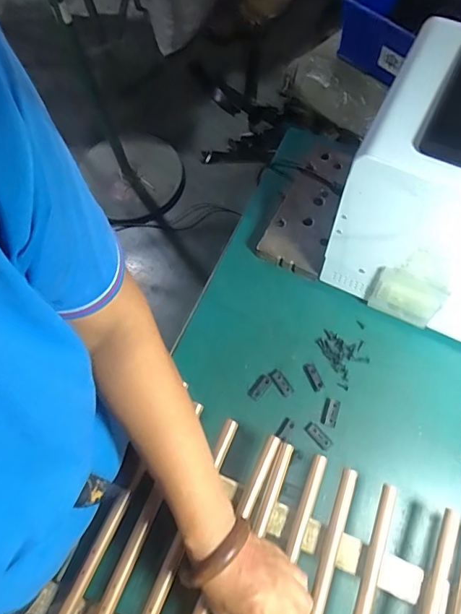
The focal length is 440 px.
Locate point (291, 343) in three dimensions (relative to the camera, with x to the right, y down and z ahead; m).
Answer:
(0.087, 0.051, 0.631)

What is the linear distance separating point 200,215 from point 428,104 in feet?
4.321

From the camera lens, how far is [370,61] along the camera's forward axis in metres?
1.154

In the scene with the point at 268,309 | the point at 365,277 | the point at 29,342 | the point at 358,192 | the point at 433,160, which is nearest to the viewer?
the point at 29,342

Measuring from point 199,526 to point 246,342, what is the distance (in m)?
0.265

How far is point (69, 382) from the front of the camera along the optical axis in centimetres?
31.5

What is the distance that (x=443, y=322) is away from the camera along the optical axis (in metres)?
0.583

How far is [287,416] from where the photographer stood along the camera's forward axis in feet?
1.924

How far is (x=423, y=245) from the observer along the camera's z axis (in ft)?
1.529

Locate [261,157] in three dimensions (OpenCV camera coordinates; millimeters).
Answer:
(127, -606, 1771)

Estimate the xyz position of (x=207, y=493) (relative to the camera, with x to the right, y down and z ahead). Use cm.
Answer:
(-2.2, 17.4, 42.4)

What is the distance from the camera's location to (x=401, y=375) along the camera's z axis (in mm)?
605

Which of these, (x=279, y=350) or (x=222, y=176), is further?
(x=222, y=176)

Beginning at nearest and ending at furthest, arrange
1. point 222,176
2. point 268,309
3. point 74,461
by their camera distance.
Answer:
1. point 74,461
2. point 268,309
3. point 222,176

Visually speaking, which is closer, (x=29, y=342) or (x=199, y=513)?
(x=29, y=342)

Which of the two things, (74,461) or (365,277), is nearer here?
(74,461)

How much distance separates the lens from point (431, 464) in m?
0.557

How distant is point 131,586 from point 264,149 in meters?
1.641

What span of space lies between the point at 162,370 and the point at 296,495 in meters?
0.262

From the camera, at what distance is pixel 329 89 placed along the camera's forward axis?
112.5cm

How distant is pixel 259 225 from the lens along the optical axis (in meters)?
0.701

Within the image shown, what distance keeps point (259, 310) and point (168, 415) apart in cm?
27.9

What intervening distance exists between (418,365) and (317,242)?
0.227 metres
